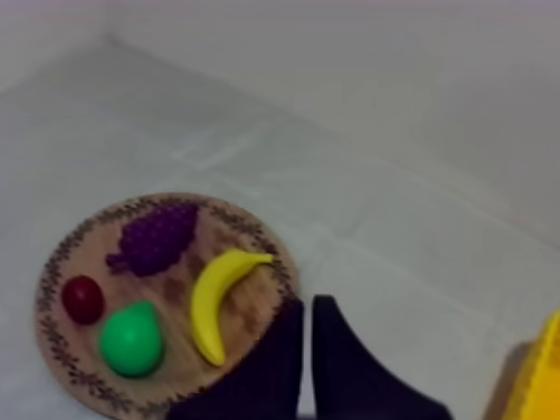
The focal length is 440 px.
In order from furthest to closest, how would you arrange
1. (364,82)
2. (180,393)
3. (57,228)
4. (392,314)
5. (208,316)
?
(364,82), (57,228), (392,314), (208,316), (180,393)

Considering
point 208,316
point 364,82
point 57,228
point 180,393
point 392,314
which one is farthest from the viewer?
point 364,82

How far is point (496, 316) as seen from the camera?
46.8 cm

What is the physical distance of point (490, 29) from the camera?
482 mm

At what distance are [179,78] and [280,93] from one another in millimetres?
219

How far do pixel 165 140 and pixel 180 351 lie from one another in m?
0.374

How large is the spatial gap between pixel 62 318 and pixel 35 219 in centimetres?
18.8

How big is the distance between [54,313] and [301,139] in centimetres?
45.2

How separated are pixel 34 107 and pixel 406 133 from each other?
689mm

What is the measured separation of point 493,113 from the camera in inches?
21.23

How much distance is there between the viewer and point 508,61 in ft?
1.606

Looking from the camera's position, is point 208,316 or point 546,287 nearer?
point 208,316

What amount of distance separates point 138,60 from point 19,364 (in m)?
0.685

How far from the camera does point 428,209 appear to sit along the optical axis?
0.594 meters

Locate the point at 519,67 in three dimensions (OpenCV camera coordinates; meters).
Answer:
(0.309, -0.189, 0.484)

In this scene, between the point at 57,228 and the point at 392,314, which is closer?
the point at 392,314

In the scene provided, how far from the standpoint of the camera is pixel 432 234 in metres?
0.560

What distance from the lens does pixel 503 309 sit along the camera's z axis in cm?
47.5

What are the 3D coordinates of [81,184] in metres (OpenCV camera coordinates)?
(-0.293, -0.037, 0.591)

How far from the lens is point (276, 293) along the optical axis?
0.468m

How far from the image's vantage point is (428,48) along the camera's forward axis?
55.0cm

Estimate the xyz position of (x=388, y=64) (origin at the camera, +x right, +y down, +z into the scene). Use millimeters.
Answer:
(156, -215, 599)
